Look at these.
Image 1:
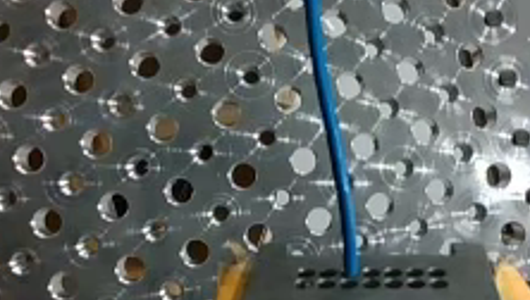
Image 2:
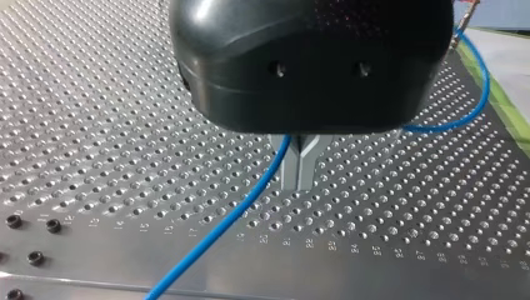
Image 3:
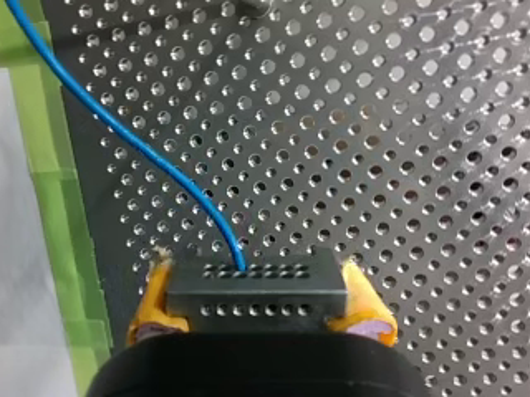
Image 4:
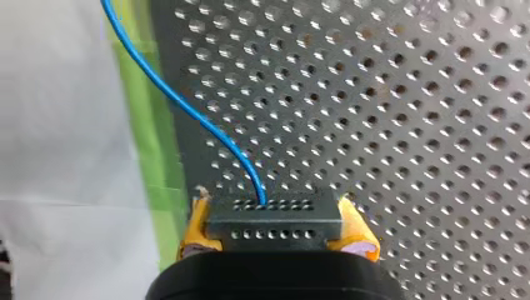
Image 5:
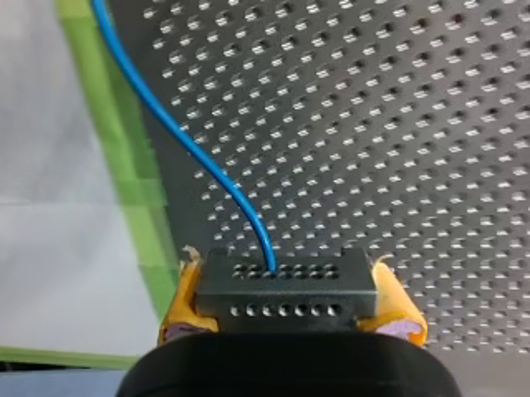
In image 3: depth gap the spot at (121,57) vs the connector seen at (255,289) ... 241 mm
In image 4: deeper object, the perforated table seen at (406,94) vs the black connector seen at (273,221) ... The perforated table
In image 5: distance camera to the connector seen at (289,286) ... 112 mm
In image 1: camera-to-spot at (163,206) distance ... 228 mm
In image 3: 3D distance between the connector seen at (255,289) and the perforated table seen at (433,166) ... 251 mm
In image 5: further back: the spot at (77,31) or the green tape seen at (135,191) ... The green tape seen at (135,191)
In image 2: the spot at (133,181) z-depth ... 350 mm
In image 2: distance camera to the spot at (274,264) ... 308 mm
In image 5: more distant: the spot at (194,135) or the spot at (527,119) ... The spot at (194,135)
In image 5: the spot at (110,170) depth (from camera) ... 414 mm
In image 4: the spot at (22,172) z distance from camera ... 423 mm
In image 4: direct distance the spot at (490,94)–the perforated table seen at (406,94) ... 52 mm
